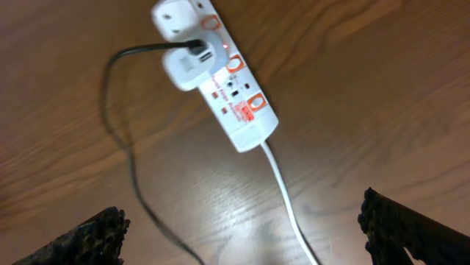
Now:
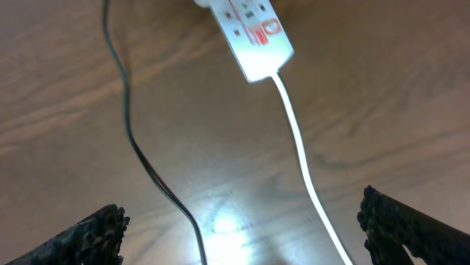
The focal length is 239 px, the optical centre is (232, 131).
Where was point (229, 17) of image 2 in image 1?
[216, 97]
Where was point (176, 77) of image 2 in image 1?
[173, 145]
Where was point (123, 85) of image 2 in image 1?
[127, 154]
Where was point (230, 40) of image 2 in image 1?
[219, 118]
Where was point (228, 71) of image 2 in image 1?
[220, 137]
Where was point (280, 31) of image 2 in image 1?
[265, 105]
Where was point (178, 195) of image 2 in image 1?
[186, 241]
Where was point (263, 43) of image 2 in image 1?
[249, 118]
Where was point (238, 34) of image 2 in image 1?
[225, 112]
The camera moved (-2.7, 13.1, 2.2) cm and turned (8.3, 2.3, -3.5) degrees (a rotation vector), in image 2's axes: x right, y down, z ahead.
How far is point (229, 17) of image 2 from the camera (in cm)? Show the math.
In image 1: (216, 97)
Lens distortion: small
Corrected for the turn = (216, 97) rotated by (-8.3, -2.3, 3.5) degrees = (208, 131)
Disparity in y = 131 - 17 = 114 px
Pixels from centre = 131 - 131 = 0 px
Depth = (focal length · move down - pixels from centre · move ahead) / disparity = (239 · 13.1 - 0 · 2.2) / 114 = (3130.9 - 0) / 114 = 3130.9 / 114 = 27.5 cm
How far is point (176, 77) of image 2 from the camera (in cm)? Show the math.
In image 1: (173, 145)
Lens distortion: small
Corrected for the turn = (173, 145) rotated by (-8.3, -2.3, 3.5) degrees = (160, 177)
Disparity in y = 177 - 77 = 100 px
Pixels from centre = 177 - 131 = 46 px
Depth = (focal length · move down - pixels from centre · move ahead) / disparity = (239 · 13.1 - 46 · 2.2) / 100 = (3130.9 - 101.2) / 100 = 3029.7 / 100 = 30.3 cm
